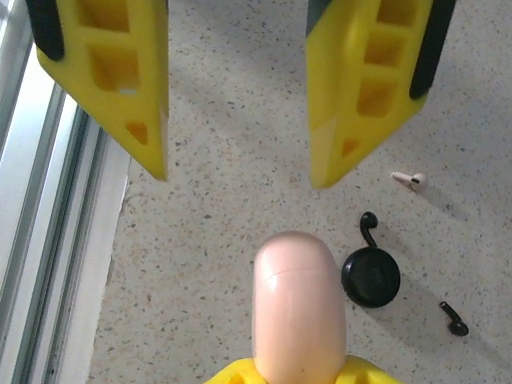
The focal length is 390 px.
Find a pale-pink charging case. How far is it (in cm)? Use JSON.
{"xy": [297, 305], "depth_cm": 8.0}
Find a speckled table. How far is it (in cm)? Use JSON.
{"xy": [495, 115], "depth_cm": 40.6}
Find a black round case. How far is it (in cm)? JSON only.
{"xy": [372, 277], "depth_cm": 30.8}
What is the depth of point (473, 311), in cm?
35.0
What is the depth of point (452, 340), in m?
0.338
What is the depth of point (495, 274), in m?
0.364
